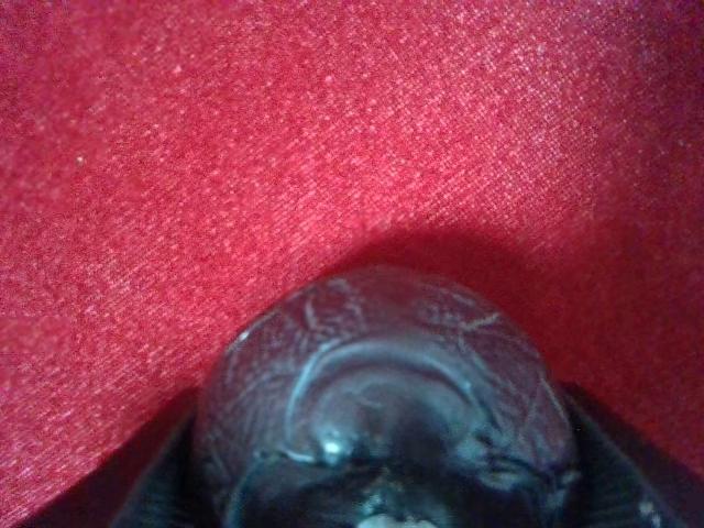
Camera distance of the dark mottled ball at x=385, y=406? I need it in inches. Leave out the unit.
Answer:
3.2
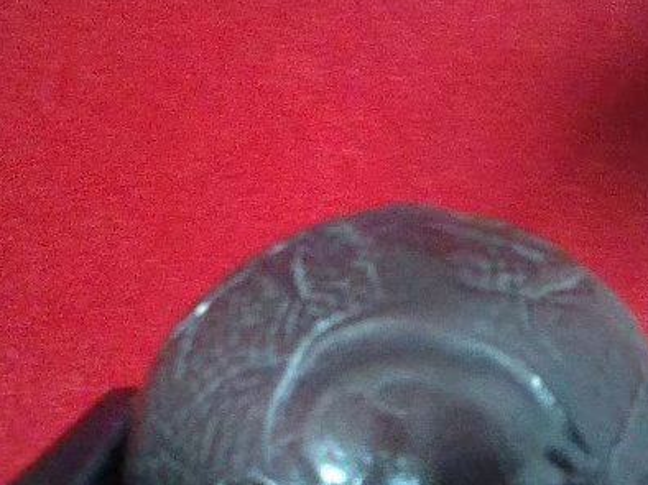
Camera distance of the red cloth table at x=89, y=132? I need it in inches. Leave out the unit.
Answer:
13.1
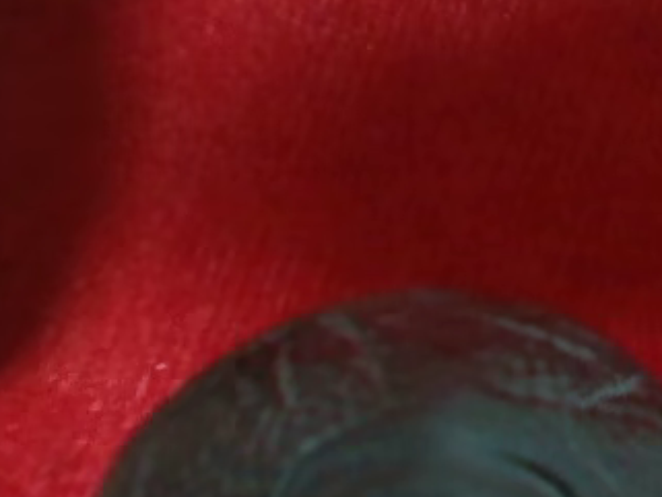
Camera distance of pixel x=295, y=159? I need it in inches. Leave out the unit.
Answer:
7.4
